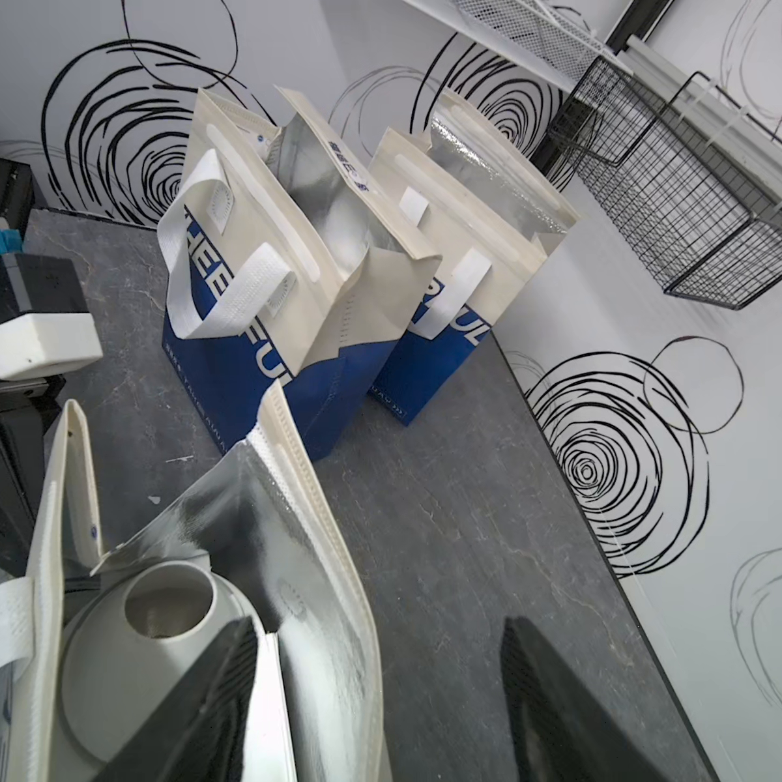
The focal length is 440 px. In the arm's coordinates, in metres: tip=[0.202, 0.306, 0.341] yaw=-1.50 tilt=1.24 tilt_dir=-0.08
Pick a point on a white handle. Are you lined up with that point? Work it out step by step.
White handle: at (446, 305)
Spot straight below the gripper: (198, 765)
Gap right in the picture ≈ 0.128 m
Gap up in the picture ≈ 0.338 m
Picture right, in the arm's axes = (cos(yaw), sin(yaw)) = (cos(-1.50), sin(-1.50)) = (0.071, -0.997)
Picture up, in the arm's axes = (-sin(yaw), cos(yaw)) = (0.997, 0.071)
Move = gap right × picture right + gap up × picture up = 0.128 × (0.071, -0.997) + 0.338 × (0.997, 0.071) = (0.346, -0.104) m
Goal = tip + move = (0.202, 0.306) + (0.346, -0.104) = (0.548, 0.202) m
Length of the move = √(0.346² + (-0.104)²) = 0.361 m
Lined up (within 0.02 m)? 0.361 ≥ 0.02, so no
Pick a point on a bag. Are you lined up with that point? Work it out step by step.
Bag: at (303, 264)
Spot straight below the gripper: (198, 765)
Gap right in the picture ≈ -0.026 m (as if seen from straight overhead; perspective puts the point's pixel right of the landing spot)
Gap up in the picture ≈ 0.221 m
Picture right, in the arm's axes = (cos(yaw), sin(yaw)) = (cos(-1.50), sin(-1.50)) = (0.071, -0.997)
Picture up, in the arm's axes = (-sin(yaw), cos(yaw)) = (0.997, 0.071)
Move = gap right × picture right + gap up × picture up = -0.026 × (0.071, -0.997) + 0.221 × (0.997, 0.071) = (0.218, 0.042) m
Goal = tip + move = (0.202, 0.306) + (0.218, 0.042) = (0.420, 0.348) m
Length of the move = √(0.218² + 0.042²) = 0.222 m
Lined up (within 0.02 m)? 0.222 ≥ 0.02, so no
